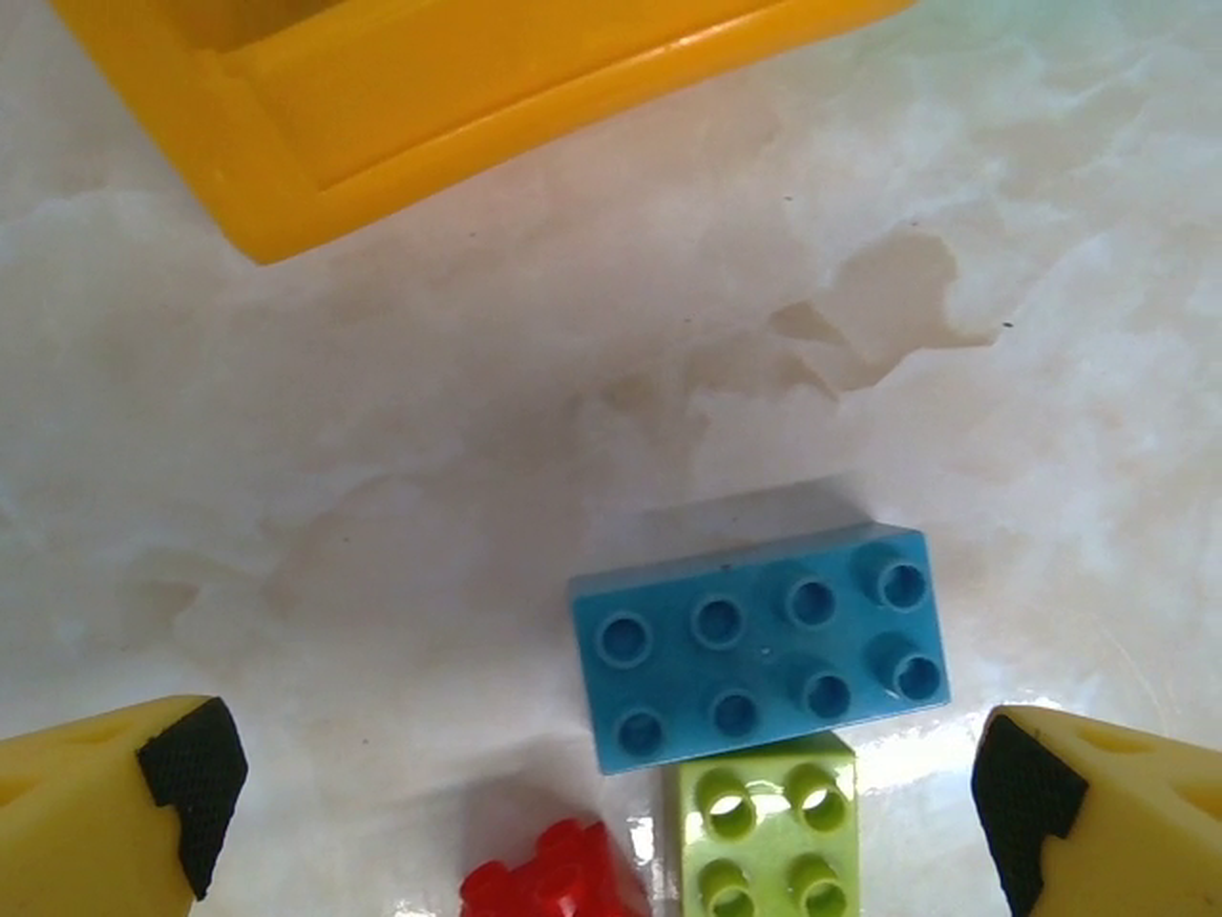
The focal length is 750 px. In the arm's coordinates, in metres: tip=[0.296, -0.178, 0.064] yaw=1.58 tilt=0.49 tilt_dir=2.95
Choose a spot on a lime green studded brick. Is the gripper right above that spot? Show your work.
Lime green studded brick: pixel (764, 831)
Spot straight below the gripper: (583, 672)
Gap right in the image ~ 0.032 m
Gap up in the image ~ -0.029 m
Image right, in the arm's axes = (cos(yaw), sin(yaw)) = (cos(1.58), sin(1.58)) = (-0.009, 1.000)
Image up, in the arm's axes = (-sin(yaw), cos(yaw)) = (-1.000, -0.009)
Move = gap right * image right + gap up * image up = 0.032 * (-0.009, 1.000) + (-0.029) * (-1.000, -0.009) = (0.029, 0.032) m
New position = tip + move = (0.296, -0.178) + (0.029, 0.032) = (0.325, -0.146) m
Length of the move = sqrt(0.029**2 + 0.032**2) = 0.043 m
Lined up (within 0.02 m)? 0.043 >= 0.02, so no
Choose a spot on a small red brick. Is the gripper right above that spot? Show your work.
Small red brick: pixel (554, 883)
Spot straight below the gripper: (583, 672)
Gap right in the image ~ -0.004 m
Gap up in the image ~ -0.035 m
Image right, in the arm's axes = (cos(yaw), sin(yaw)) = (cos(1.58), sin(1.58)) = (-0.009, 1.000)
Image up, in the arm's axes = (-sin(yaw), cos(yaw)) = (-1.000, -0.009)
Move = gap right * image right + gap up * image up = -0.004 * (-0.009, 1.000) + (-0.035) * (-1.000, -0.009) = (0.035, -0.004) m
New position = tip + move = (0.296, -0.178) + (0.035, -0.004) = (0.331, -0.182) m
Length of the move = sqrt(0.035**2 + (-0.004)**2) = 0.035 m
Lined up (within 0.02 m)? 0.035 >= 0.02, so no
